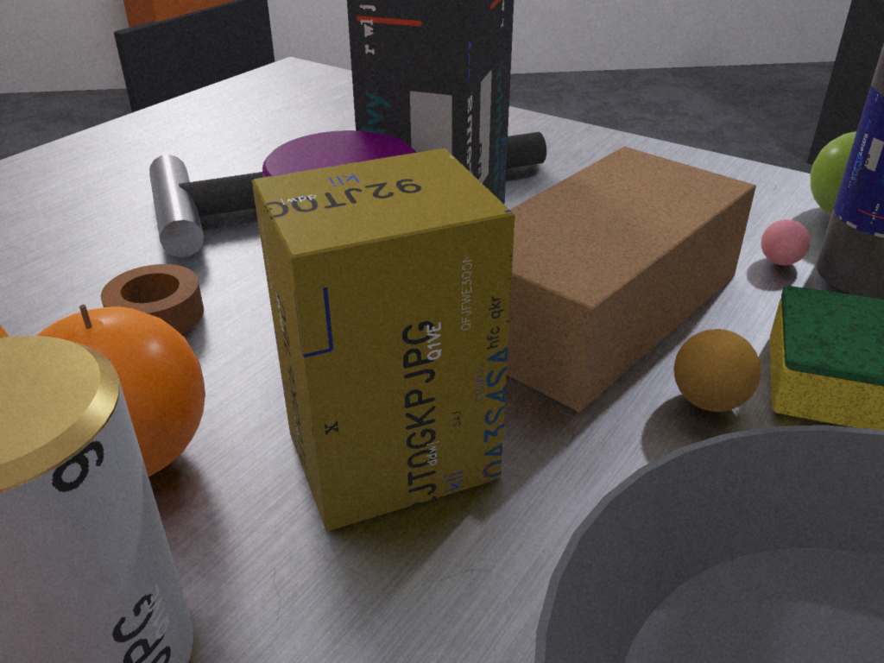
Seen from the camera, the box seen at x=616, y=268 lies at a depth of 386 mm.
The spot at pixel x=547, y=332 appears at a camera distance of 383 mm.
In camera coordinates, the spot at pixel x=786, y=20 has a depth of 3097 mm.
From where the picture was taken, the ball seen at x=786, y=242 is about 490 mm away.
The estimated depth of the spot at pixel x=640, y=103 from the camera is 2826 mm.
